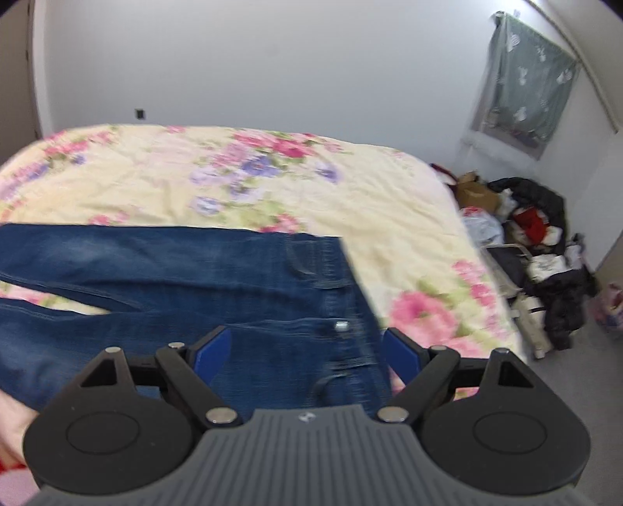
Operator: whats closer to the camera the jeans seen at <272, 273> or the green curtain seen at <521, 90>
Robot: the jeans
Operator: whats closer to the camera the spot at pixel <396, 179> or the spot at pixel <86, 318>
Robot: the spot at pixel <86, 318>
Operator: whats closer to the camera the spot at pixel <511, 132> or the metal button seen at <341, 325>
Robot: the metal button seen at <341, 325>
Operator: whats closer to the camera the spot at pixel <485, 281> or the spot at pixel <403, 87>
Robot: the spot at pixel <485, 281>
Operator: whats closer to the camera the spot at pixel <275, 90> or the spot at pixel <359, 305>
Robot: the spot at pixel <359, 305>
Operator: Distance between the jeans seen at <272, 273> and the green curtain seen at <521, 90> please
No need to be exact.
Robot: 2296 mm
